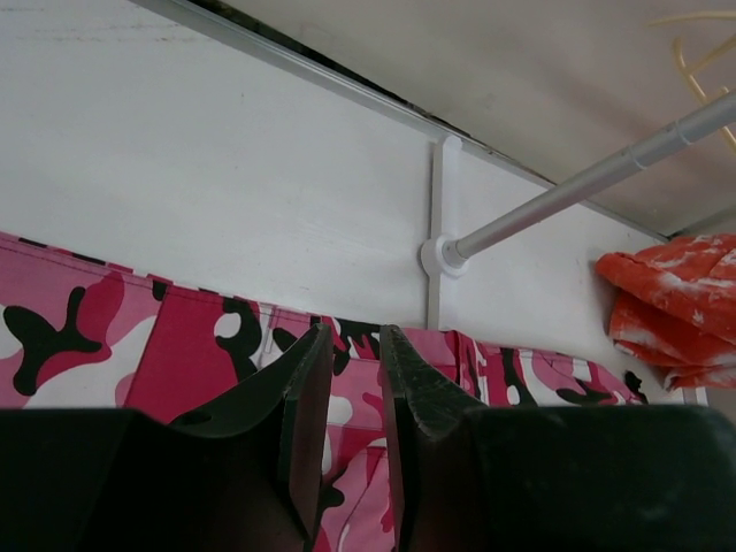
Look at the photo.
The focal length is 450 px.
> Pixel <138, 215> and pixel <671, 183>: which of them is farther from the lens?
A. pixel <671, 183>
B. pixel <138, 215>
A.
> Depth ordering question: pixel <124, 274> in front of pixel <660, 339> relative to the camera?
A. No
B. Yes
B.
> For pixel <378, 370> and pixel <190, 328>, which is farther from the camera?
A. pixel <190, 328>
B. pixel <378, 370>
B.
> camera to pixel <323, 291> distance pls
A. 10.5 inches
B. 18.6 inches
B.
